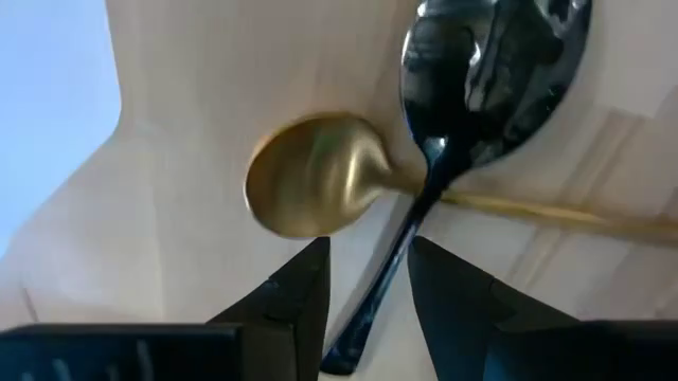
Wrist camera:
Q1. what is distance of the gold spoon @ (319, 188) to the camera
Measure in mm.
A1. The gold spoon @ (319, 188) sits about 91 mm away.

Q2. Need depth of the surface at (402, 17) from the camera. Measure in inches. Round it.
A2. Maybe 3 in.

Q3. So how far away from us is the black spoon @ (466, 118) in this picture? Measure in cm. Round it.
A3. 8 cm or so.

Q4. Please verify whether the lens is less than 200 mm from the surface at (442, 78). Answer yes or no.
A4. yes

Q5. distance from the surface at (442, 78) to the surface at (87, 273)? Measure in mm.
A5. About 141 mm apart.

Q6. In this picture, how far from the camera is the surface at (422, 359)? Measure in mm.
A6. It's about 139 mm away.

